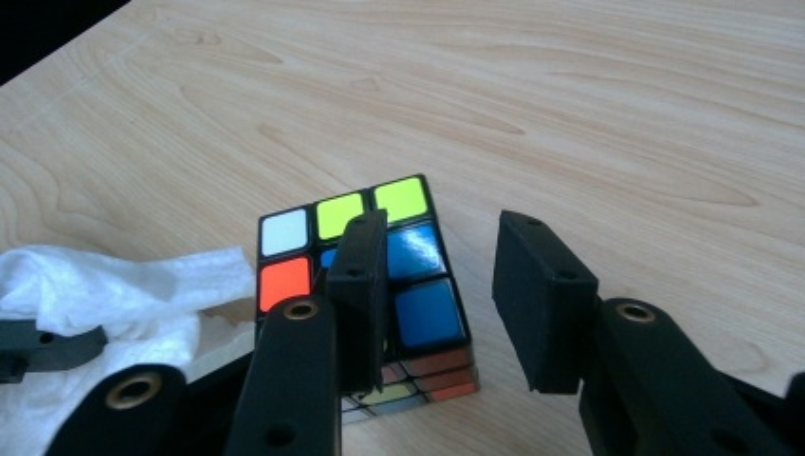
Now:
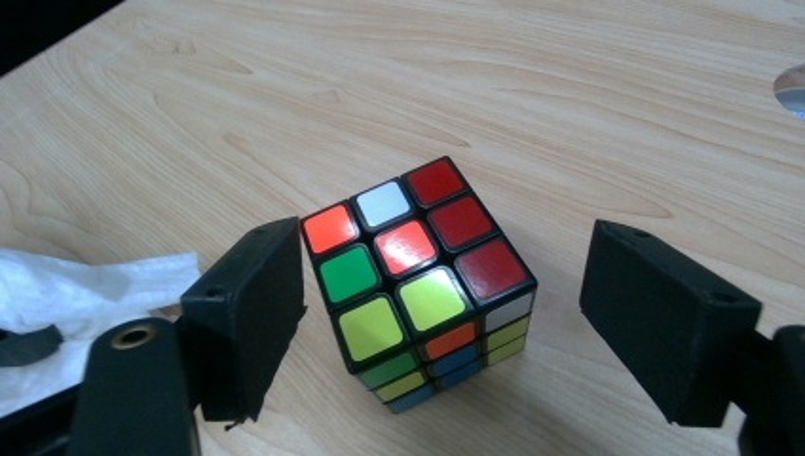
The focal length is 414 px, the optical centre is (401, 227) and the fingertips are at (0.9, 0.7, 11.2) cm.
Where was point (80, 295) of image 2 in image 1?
[129, 294]
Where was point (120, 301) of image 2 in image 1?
[171, 300]
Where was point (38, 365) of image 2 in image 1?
[81, 369]
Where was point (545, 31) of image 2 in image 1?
[593, 12]
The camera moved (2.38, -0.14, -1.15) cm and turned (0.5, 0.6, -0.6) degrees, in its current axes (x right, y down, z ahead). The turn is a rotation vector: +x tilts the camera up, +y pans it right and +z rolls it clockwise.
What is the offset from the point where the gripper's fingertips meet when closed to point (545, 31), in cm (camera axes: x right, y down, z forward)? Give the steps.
In image 1: (593, 12)
Lens distortion: small
With the camera's turn undone = (593, 12) rotated by (-0.5, -0.6, 0.6) degrees = (589, 20)
Parallax in x = 589 - 545 = 44 px
Pixels from centre = 589 - 401 = 188 px
Depth = (focal length * move right - pixels from centre * move ahead) / parallax = (414 * 2.38 - 188 * (-1.15)) / 44 = (985.32 - (-216.2)) / 44 = 1201.52 / 44 = 27.3 cm
Right of the camera = (x - centre x) * depth / focal length = (545 - 401) * 27.3 / 414 = 9.5 cm
Down from the camera = (y - centre y) * depth / focal length = (31 - 227) * 27.3 / 414 = -12.9 cm
From the fingertips = (right, down, depth) - fingertips = (9.5, -12.9, 27.3) - (0.9, 0.7, 11.2) = (8.6, -13.6, 16.1) cm
Would closing now pinch that exact spot? no
